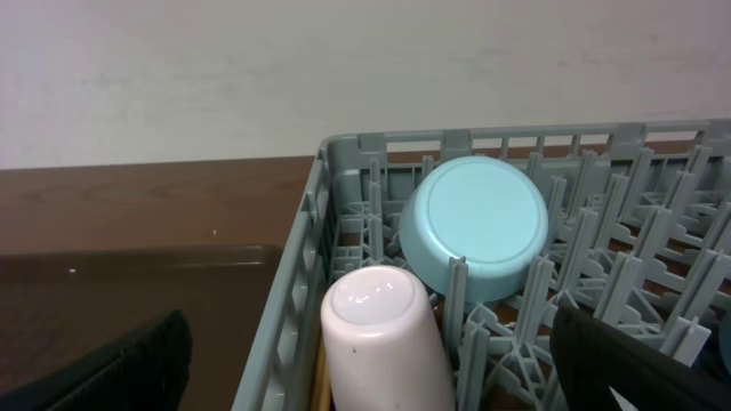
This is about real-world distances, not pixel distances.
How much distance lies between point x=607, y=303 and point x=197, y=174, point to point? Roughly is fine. Approximately 55 cm.
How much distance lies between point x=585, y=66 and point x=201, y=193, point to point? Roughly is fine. Approximately 58 cm.
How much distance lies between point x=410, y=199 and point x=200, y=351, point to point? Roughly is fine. Approximately 20 cm.
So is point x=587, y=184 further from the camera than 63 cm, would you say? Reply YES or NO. NO.
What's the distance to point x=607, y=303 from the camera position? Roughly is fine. Approximately 24 cm.
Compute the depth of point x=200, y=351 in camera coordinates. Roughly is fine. Approximately 29 cm.
